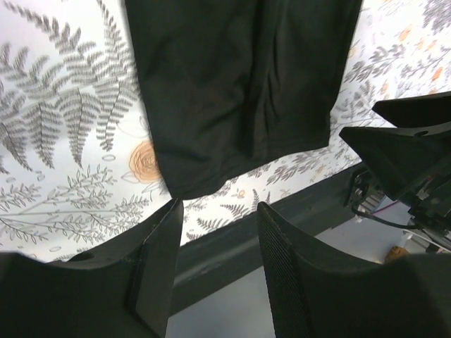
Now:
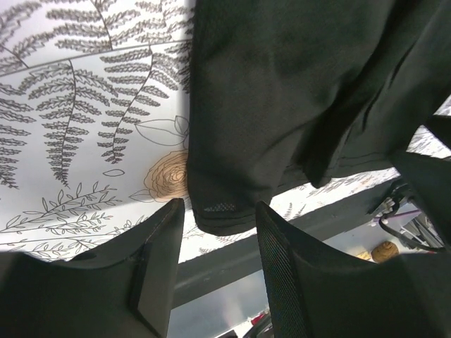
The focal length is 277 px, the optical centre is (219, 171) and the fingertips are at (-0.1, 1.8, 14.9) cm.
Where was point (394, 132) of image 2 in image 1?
[306, 119]
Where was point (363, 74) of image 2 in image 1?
[251, 77]
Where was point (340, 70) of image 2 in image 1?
[234, 77]
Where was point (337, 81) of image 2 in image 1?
[236, 84]
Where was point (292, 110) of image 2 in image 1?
[211, 105]
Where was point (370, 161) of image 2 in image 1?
[297, 143]
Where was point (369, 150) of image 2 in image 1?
[291, 134]
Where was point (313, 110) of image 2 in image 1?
[227, 104]
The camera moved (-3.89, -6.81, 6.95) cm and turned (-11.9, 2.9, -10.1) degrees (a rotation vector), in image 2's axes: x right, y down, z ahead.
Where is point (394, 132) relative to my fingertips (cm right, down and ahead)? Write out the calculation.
Match in image 1: (306, 119)
Lens distortion: small
Corrected for the turn = (306, 119) rotated by (11.9, -2.9, 10.1) degrees = (309, 74)
Disparity in x = 309 - 394 = -85 px
Pixels from centre = 309 - 219 = 90 px
Depth = (focal length * move right - pixels from centre * move ahead) / disparity = (277 * (-3.89) - 90 * 6.95) / (-85) = (-1077.53 - 625.5) / (-85) = -1703.03 / (-85) = 20.0 cm
Right of the camera ≈ 12.8 cm
Down from the camera ≈ -2.9 cm
From the fingertips = (right, down, depth) - fingertips = (12.8, -2.9, 20.0) - (-0.1, 1.8, 14.9) = (12.9, -4.7, 5.1) cm
Between the fingers? no
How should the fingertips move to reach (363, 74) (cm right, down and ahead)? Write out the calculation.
Match in image 1: (251, 77)
Lens distortion: small
Corrected for the turn = (251, 77) rotated by (11.9, -2.9, 10.1) degrees = (262, 15)
Disparity in x = 262 - 363 = -101 px
Pixels from centre = 262 - 219 = 43 px
Depth = (focal length * move right - pixels from centre * move ahead) / disparity = (277 * (-3.89) - 43 * 6.95) / (-101) = (-1077.53 - 298.85) / (-101) = -1376.38 / (-101) = 13.6 cm
Right of the camera = (x - centre x) * depth / focal length = (363 - 219) * 13.6 / 277 = 7.1 cm
Down from the camera = (y - centre y) * depth / focal length = (74 - 171) * 13.6 / 277 = -4.8 cm
From the fingertips = (right, down, depth) - fingertips = (7.1, -4.8, 13.6) - (-0.1, 1.8, 14.9) = (7.2, -6.6, -1.3) cm
Between the fingers? no
